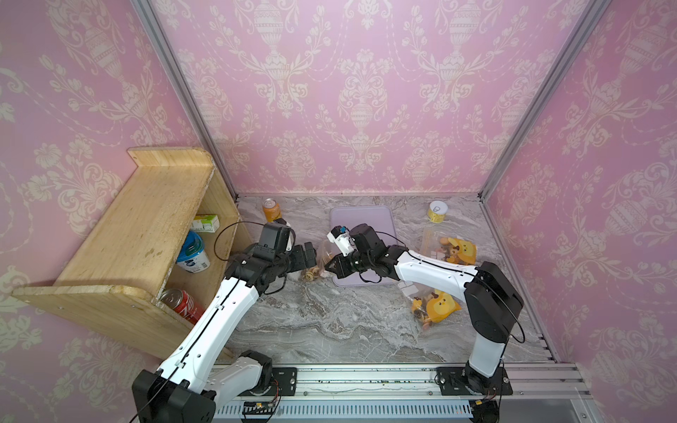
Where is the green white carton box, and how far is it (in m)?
(201, 222), 0.793 m
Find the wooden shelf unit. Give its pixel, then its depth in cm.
(173, 224), 58.2 cm
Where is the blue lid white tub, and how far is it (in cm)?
(192, 258), 68.3 cm
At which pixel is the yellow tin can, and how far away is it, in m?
(437, 210), 1.094 m
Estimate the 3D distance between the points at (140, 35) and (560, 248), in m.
1.390
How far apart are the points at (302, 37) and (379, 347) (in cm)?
96.5
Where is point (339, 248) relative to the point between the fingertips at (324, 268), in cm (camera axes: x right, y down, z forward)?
4.8, -7.1, -6.4
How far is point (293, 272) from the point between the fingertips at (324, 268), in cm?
16.3
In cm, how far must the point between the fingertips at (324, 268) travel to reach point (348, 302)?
17.1
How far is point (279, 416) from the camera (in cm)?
70.6
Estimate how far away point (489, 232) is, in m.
1.096
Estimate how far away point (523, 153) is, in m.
1.005
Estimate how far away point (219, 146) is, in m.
1.066
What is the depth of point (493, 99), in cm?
90.8
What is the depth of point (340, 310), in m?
0.893
